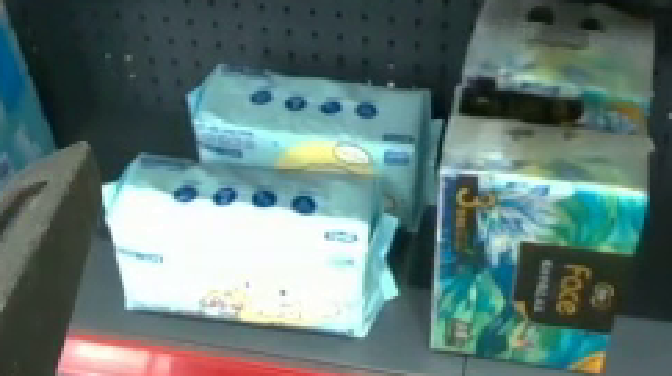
Input: Ignore everything else; how wide is the teal patterned box at pixel x=540, y=183? (in mm) Leave out the unit.
Output: 129
Input: Tell me how far into the scene the teal patterned box at pixel x=540, y=183 sits, measured from the camera. (in mm) Leave out the unit.
Output: 576
